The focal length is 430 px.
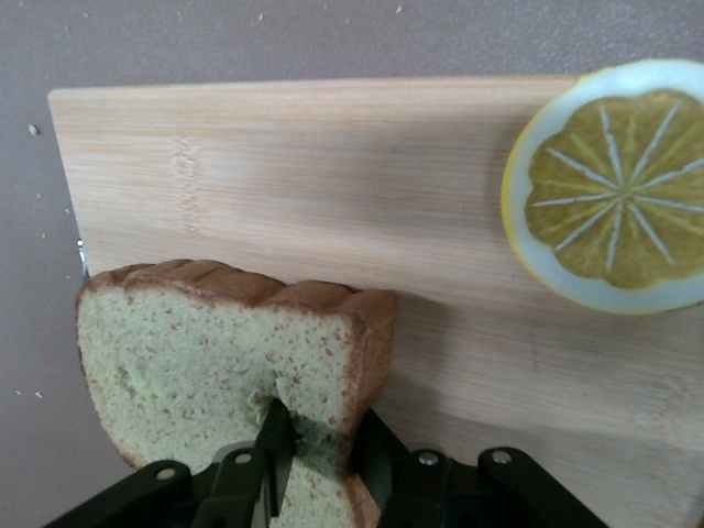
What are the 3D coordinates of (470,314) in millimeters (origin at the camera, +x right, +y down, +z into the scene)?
(35, 15, 128)

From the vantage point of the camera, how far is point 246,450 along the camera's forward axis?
0.119 m

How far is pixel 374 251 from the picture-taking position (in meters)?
0.135

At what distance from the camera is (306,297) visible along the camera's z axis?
134 millimetres

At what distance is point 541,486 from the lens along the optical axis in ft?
0.317

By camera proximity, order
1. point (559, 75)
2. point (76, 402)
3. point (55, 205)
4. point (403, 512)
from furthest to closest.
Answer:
1. point (76, 402)
2. point (55, 205)
3. point (559, 75)
4. point (403, 512)

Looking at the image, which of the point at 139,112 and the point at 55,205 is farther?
the point at 55,205

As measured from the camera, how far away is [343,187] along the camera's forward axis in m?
0.132

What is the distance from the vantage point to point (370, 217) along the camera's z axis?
0.131 meters

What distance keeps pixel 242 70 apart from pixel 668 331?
0.496ft

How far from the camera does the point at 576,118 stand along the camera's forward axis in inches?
3.88

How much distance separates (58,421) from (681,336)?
34.8 centimetres

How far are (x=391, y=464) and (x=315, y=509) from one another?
6.0 cm

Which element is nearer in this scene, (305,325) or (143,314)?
(305,325)

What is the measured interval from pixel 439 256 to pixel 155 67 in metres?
0.129

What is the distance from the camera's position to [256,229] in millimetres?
151

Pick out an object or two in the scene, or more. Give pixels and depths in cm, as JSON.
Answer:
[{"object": "slice", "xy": [209, 351], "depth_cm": 15.1}]

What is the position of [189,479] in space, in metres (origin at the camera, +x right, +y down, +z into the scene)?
(-0.043, 0.056, 0.111)
